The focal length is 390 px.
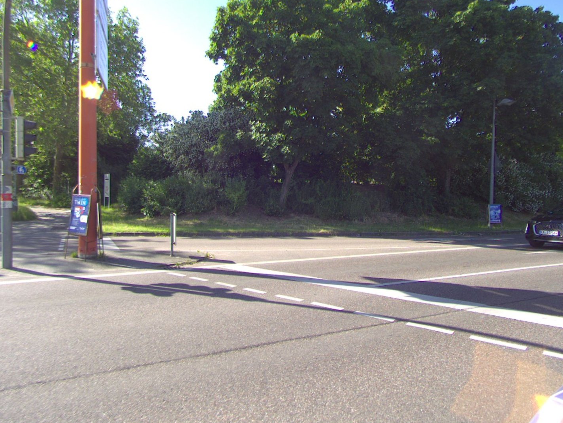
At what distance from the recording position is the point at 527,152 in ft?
102

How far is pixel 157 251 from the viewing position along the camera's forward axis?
10235 millimetres

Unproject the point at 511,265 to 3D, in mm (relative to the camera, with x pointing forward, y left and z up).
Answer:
(9071, -4996, -1135)

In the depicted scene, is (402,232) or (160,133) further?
(160,133)

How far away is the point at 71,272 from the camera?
770 cm

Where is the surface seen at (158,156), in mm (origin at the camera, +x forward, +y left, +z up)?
(24398, 7868, 3405)

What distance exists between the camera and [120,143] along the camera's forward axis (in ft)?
109

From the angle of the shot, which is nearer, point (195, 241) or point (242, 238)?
point (195, 241)

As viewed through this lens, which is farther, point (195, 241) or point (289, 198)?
point (289, 198)

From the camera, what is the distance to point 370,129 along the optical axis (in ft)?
64.8

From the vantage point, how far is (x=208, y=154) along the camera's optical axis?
19.1 m

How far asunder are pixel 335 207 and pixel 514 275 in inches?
456

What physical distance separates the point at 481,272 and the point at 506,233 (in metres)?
11.9

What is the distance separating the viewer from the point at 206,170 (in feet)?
74.6

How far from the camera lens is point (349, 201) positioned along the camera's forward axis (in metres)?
19.9

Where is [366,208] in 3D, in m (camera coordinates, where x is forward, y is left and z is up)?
(20.38, -4.30, 0.17)

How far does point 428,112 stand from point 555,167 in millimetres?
14697

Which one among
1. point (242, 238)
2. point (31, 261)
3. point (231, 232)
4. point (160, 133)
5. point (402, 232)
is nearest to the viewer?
point (31, 261)

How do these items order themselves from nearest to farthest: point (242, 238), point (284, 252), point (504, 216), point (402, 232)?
point (284, 252), point (242, 238), point (402, 232), point (504, 216)

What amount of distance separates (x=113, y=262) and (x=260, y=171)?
14.6 metres

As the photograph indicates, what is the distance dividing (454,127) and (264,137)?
948 centimetres

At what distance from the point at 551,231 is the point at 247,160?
1340 centimetres

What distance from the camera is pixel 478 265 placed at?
9127 millimetres
